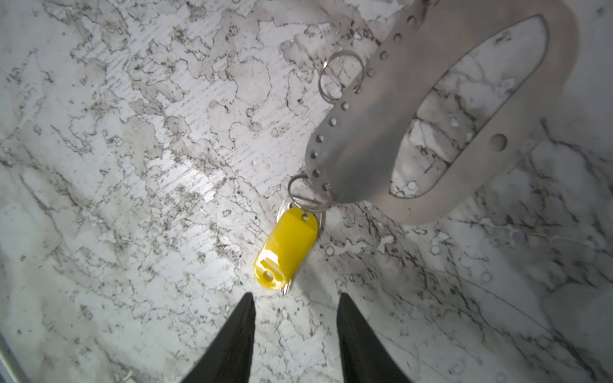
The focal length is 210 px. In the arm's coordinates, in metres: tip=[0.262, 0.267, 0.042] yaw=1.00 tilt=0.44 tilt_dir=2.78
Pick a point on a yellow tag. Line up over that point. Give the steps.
Yellow tag: pixel (292, 237)
Where the gripper would land: (300, 274)
Offset right in the image ≈ -0.004 m
Offset up in the image ≈ 0.023 m
Image right, in the arm's axes = (cos(yaw), sin(yaw)) = (cos(1.00), sin(1.00)) = (0.540, 0.841)
Image up, in the arm's axes = (-sin(yaw), cos(yaw)) = (-0.841, 0.540)
Move = offset right × image right + offset up × image up = -0.004 × (0.540, 0.841) + 0.023 × (-0.841, 0.540) = (-0.022, 0.009) m
Goal = tip + move = (0.262, 0.267) + (-0.022, 0.009) = (0.240, 0.276) m
Distance to move = √((-0.022)² + 0.009²) = 0.024 m
Already lined up (within 0.02 m)? 0.024 ≥ 0.02, so no
